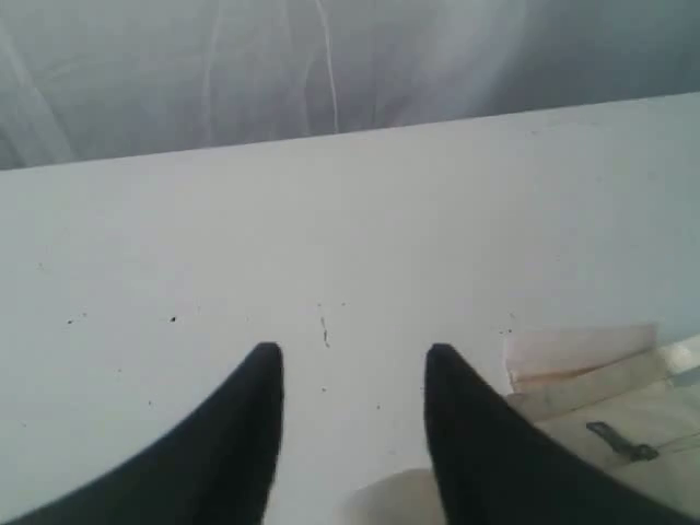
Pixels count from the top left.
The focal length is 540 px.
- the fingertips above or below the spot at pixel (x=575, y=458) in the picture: Above.
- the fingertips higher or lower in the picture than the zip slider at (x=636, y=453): Higher.
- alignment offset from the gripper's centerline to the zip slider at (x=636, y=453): Right 15 cm and down 13 cm.
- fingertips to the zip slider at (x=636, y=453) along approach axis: 12 cm.
